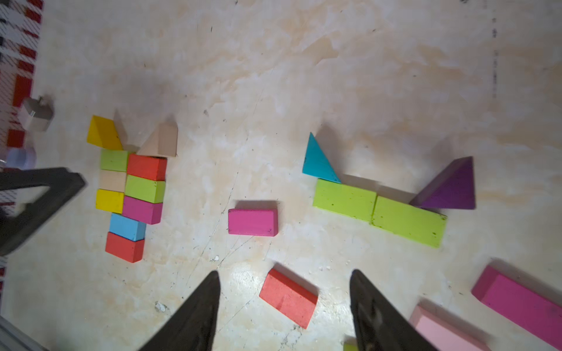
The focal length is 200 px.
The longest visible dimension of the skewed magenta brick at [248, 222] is 6.2 cm.
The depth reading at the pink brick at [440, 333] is 17.6 cm.
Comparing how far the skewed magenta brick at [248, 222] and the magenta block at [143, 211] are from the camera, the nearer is the skewed magenta brick.
